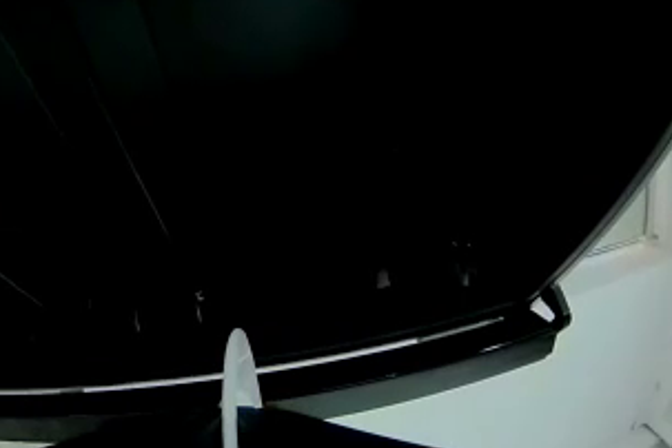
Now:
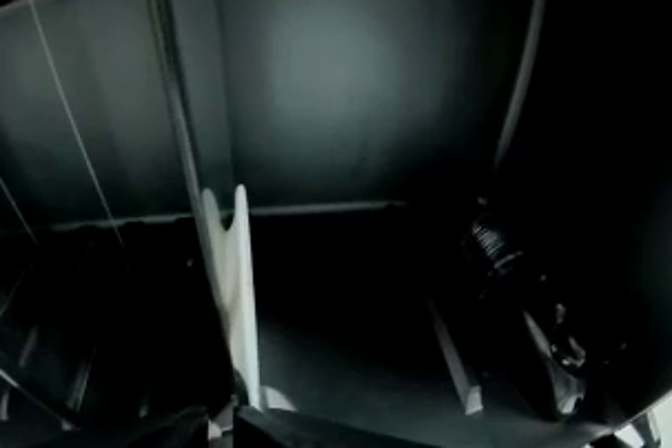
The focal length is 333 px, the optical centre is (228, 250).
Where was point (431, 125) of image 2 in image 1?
[343, 59]
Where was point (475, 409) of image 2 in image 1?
[384, 284]
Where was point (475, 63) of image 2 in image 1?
[374, 1]
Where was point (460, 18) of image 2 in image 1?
out of view
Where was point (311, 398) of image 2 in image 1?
[255, 285]
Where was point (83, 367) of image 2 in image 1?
[87, 290]
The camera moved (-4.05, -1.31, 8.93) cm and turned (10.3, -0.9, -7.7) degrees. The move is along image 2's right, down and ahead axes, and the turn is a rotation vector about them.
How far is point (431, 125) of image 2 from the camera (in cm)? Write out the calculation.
Same point in image 1: (343, 59)
Lens distortion: too large to triangulate
Depth by eye ≈ 30.8 cm
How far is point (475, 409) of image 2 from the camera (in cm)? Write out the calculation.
Same point in image 1: (384, 284)
Lens distortion: too large to triangulate
Depth by eye ≈ 20.8 cm
